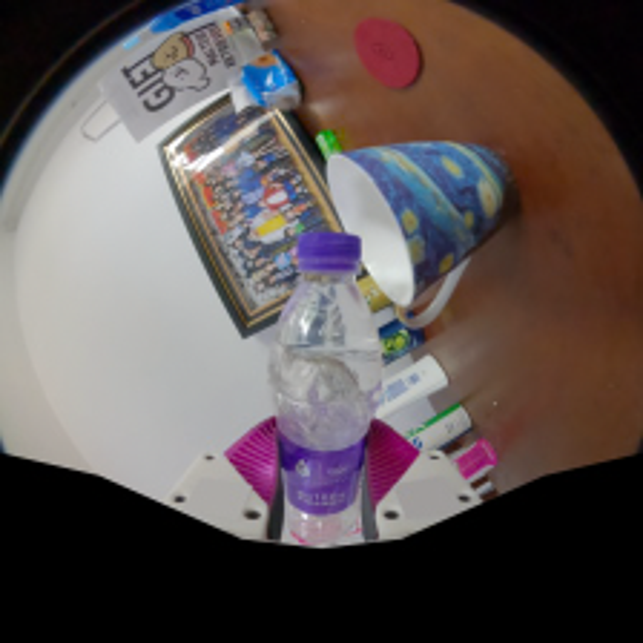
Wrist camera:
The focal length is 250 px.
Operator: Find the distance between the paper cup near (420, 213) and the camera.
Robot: Around 3.5in
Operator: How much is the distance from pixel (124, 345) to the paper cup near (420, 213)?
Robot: Around 33.2in
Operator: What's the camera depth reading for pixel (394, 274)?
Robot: Around 6.0in
